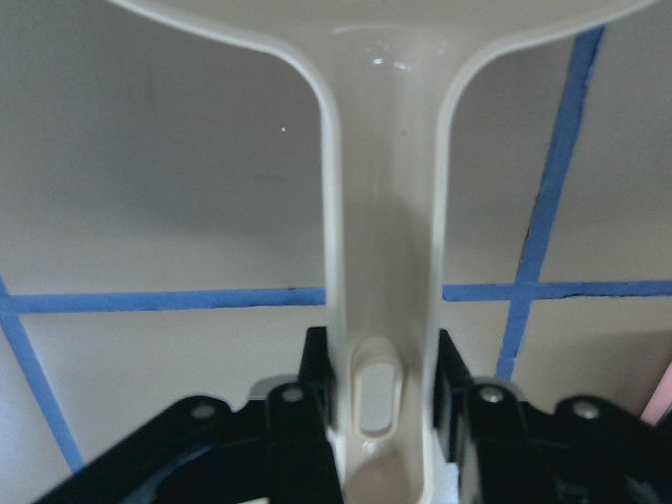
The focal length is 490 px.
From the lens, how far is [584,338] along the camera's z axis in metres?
0.24

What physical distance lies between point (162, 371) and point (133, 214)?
81mm

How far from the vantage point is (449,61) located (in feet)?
0.50

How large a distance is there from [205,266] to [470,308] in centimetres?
12.1

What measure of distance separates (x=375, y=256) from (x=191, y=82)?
90 millimetres

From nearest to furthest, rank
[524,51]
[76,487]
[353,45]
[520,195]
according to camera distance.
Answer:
[76,487] → [353,45] → [524,51] → [520,195]

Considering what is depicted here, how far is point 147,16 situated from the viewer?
0.16 meters

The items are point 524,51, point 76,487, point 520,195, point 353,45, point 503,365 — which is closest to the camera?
point 76,487

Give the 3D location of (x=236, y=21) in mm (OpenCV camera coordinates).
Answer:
(-31, -70, 147)

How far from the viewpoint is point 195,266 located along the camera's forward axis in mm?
207

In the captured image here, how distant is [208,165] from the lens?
187 millimetres

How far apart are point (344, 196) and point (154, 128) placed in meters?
0.08

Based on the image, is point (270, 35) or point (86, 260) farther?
point (86, 260)

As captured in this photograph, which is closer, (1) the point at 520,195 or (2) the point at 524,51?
(2) the point at 524,51

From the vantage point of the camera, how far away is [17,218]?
0.19 meters

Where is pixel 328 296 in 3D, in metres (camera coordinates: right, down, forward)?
(-0.004, 0.015, 0.157)

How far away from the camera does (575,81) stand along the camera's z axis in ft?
0.59

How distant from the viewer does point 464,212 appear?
201mm

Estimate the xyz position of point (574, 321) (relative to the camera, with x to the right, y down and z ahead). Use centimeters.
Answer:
(11.1, 3.4, 23.1)

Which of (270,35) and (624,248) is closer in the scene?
(270,35)

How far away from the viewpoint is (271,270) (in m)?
0.21

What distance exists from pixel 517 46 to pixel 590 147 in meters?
0.06

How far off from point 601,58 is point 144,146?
171mm
